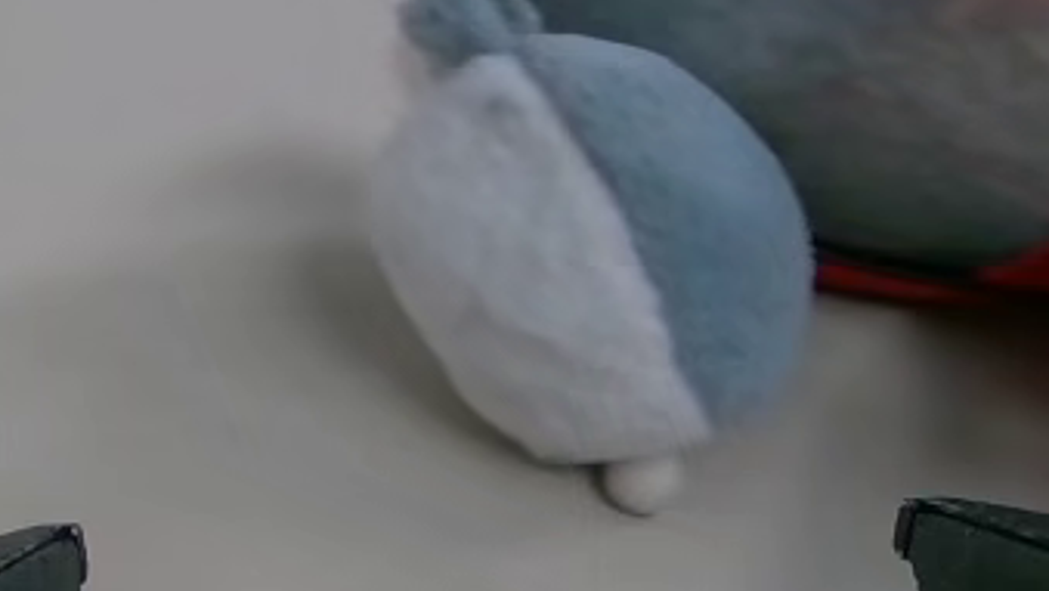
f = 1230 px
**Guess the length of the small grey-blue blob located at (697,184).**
5.1 centimetres

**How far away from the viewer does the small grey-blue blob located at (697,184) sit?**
15.9 centimetres

